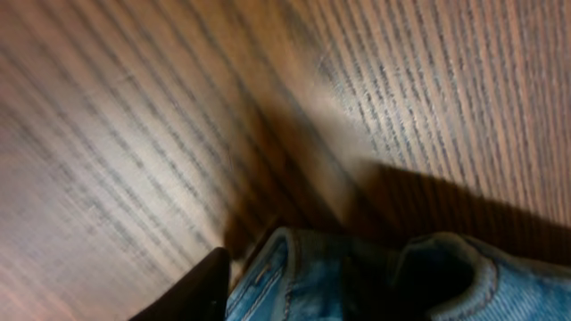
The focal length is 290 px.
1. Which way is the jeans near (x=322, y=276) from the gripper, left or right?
right
